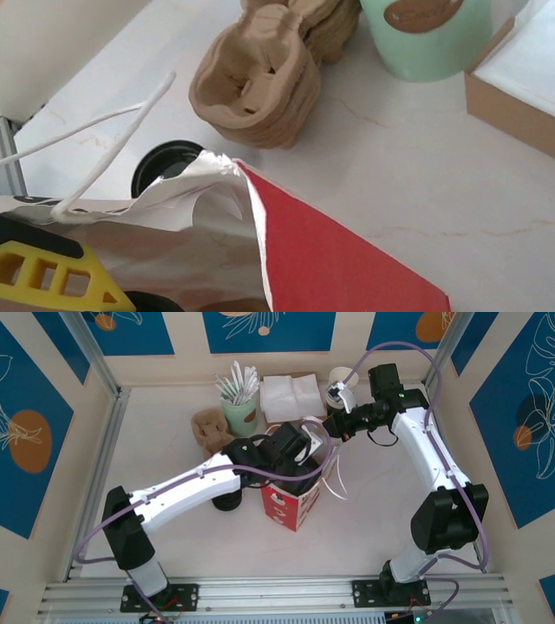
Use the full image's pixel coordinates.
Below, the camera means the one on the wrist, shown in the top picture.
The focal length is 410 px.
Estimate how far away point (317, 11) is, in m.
0.357
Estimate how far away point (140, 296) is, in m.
0.176
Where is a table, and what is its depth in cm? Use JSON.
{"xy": [411, 171], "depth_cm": 35.9}
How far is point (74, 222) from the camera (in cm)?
15.9
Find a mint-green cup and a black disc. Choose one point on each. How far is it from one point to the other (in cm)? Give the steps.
Mint-green cup: pixel (425, 4), depth: about 30.4 cm
Black disc: pixel (166, 160), depth: about 41.3 cm
Gap across the image: about 24.6 cm
Depth gap = 41.3 - 30.4 = 10.9 cm
Straight-line distance = sqrt(gap across the image^2 + depth gap^2) = sqrt(24.6^2 + 10.9^2) = 26.9 cm
